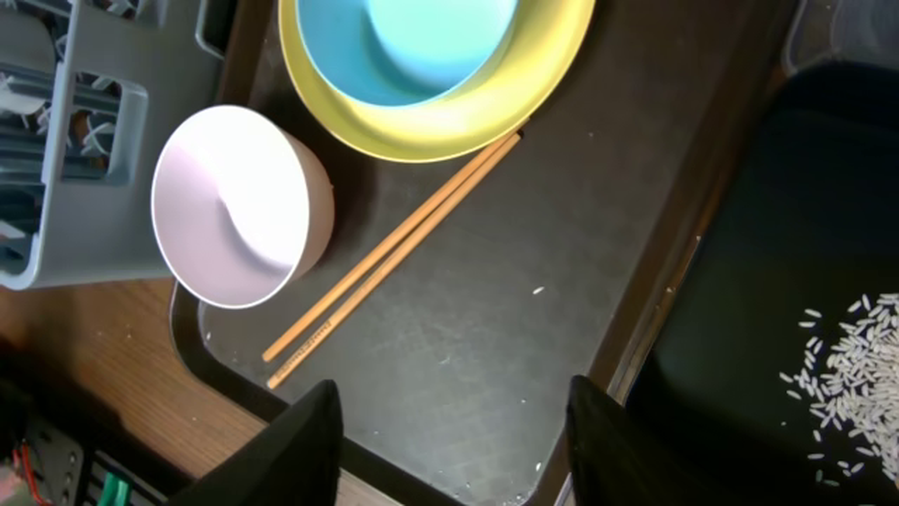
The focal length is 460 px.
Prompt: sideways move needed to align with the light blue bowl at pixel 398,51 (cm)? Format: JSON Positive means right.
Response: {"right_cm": -2.9}

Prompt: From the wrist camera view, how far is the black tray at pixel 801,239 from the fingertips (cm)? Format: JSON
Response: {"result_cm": 21.3}

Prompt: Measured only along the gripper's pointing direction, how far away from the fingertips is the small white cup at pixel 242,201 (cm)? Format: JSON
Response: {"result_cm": 22.3}

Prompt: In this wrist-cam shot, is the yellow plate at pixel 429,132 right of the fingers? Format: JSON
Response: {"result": false}

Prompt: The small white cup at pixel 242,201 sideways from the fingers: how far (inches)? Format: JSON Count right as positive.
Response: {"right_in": -5.5}

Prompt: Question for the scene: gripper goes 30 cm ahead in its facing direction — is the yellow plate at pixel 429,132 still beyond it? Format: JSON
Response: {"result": false}

